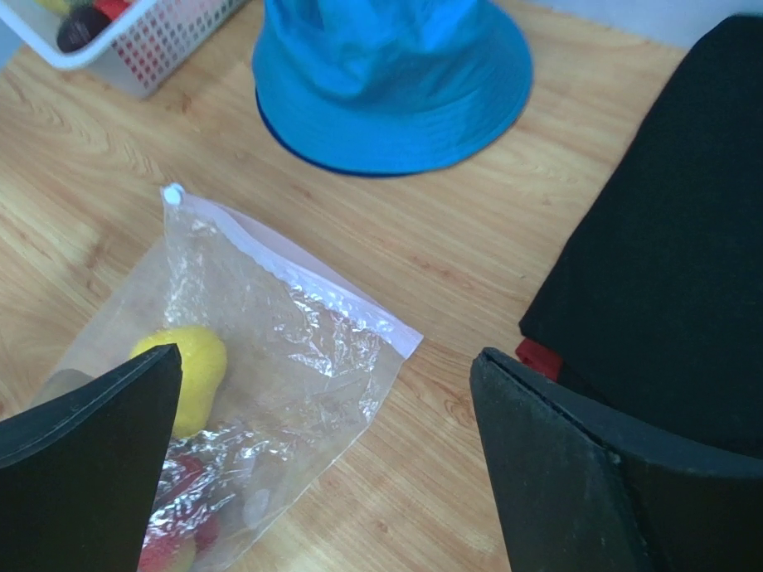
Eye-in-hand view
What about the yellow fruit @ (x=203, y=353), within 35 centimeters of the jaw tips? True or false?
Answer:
True.
